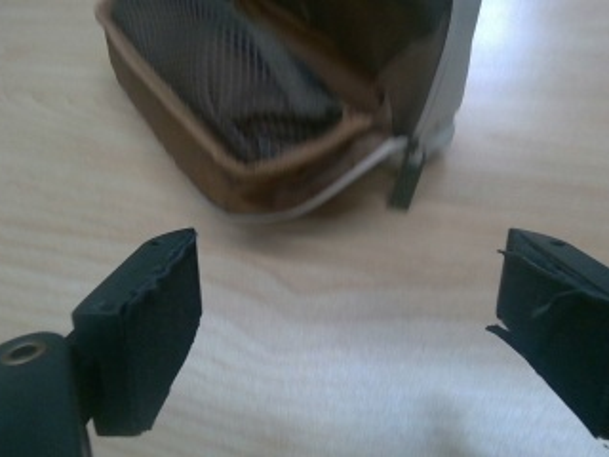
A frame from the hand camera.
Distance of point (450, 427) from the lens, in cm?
Estimated at 13.2cm.

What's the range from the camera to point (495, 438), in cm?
Roughly 12.8cm.

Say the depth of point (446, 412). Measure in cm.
Point (446, 412) sits about 13.5cm away.

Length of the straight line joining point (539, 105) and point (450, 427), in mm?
approx 174mm

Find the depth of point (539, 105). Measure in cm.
Roughly 21.7cm.

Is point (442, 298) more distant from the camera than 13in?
no

